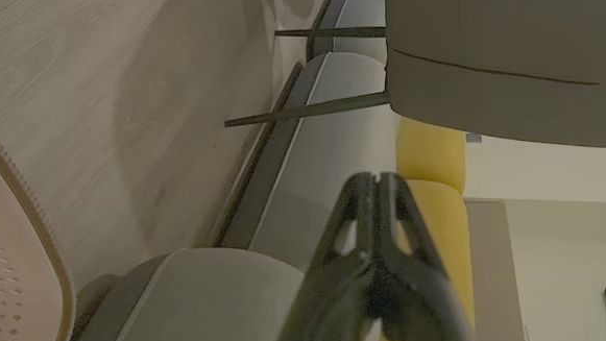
Report the depth value at pixel <85, 315>. Measure in cm. No need to be exact.
Answer: approx. 80cm
Can you tell how far pixel <135, 104> is from the camera? Measure in cm. No need to be exact.
Answer: approx. 89cm
What is the distance between the camera and the laundry basket @ <20, 256>? Measure in cm. No need to be exact.
Answer: approx. 53cm
Is pixel <587, 51> further away from the camera than pixel <13, 132>?
Answer: yes
Looking at this photo, what's the depth of pixel <573, 62>? Measure in cm. No need to be exact.
Answer: approx. 86cm
So is pixel <10, 91> further from the camera than 40cm, would you say?
Answer: yes
Determine the distance from pixel <587, 51> to pixel <135, 104>. Measure in cm. No need to be exact.
Answer: approx. 80cm
